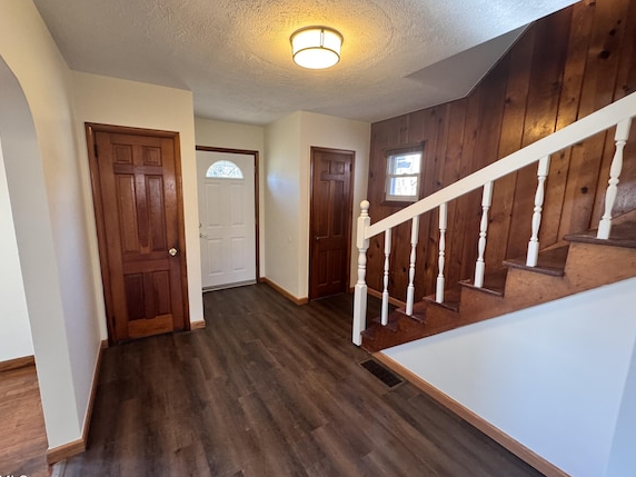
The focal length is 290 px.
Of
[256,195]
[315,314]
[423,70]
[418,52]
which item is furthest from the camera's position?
[256,195]

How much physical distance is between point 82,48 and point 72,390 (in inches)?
84.3

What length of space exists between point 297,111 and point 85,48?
199cm

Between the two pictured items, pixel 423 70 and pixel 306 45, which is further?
pixel 423 70

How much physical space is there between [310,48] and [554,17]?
6.44 feet

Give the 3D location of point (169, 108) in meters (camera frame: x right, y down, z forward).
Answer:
(-1.36, -1.18, 2.56)

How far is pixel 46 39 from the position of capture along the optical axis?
1.56m

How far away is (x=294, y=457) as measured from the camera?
1.60m

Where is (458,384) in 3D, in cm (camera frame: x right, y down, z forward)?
(95, 99, 198)

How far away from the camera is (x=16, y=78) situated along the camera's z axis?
3.64 feet

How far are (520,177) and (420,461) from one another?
2255mm

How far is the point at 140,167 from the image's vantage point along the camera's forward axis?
8.31 ft

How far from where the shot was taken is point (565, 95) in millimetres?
2199

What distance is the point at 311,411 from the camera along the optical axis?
6.37ft

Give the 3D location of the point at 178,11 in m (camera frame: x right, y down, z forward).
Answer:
(-0.75, -1.21, 1.50)

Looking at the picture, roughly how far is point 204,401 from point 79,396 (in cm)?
73

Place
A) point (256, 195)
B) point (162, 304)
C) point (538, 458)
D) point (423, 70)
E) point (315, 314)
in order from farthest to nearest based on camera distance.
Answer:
point (256, 195) → point (315, 314) → point (162, 304) → point (423, 70) → point (538, 458)

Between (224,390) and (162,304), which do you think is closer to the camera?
(224,390)

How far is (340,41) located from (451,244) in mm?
2270

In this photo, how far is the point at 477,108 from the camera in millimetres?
2794

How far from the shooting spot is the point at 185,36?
1.73 metres

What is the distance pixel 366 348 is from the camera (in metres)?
2.67
